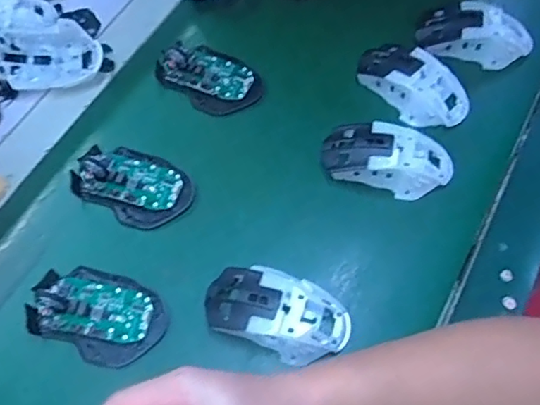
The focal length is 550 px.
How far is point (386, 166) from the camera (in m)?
0.498
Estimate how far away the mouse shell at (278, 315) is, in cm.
45.5
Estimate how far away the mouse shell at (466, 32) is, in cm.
57.2
